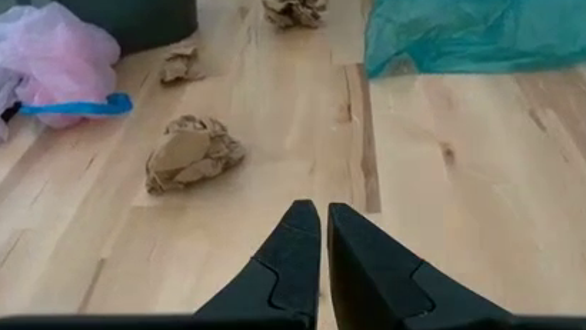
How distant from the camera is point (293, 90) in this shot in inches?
16.08

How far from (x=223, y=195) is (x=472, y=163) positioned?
165 millimetres

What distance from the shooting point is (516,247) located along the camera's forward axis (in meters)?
0.251

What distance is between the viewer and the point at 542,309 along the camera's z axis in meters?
0.224

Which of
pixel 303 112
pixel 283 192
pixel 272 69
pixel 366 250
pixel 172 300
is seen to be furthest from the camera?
pixel 272 69

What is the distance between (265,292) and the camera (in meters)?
0.065

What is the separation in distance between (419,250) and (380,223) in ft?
0.091

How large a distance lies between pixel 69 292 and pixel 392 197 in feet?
0.654

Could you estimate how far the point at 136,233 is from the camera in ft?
0.974

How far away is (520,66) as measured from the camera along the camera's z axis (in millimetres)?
387

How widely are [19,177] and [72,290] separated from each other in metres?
0.151

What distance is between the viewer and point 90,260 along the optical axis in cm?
28.4

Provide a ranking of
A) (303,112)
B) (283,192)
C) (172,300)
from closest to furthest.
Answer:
(172,300)
(283,192)
(303,112)

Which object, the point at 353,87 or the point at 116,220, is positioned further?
the point at 353,87

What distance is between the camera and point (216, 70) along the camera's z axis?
1.523ft

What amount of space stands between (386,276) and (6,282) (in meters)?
0.290

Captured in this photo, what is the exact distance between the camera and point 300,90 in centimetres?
40.7

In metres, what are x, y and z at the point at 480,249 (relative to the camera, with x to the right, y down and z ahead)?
(0.102, 0.045, 0.253)

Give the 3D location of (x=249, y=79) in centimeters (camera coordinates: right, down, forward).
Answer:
(-4.1, -8.1, 43.6)

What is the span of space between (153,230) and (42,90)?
20.2cm

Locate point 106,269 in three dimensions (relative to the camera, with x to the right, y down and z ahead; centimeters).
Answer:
(-11.2, 6.2, 27.8)

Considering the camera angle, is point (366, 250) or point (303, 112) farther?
point (303, 112)

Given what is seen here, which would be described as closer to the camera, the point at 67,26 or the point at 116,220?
the point at 116,220
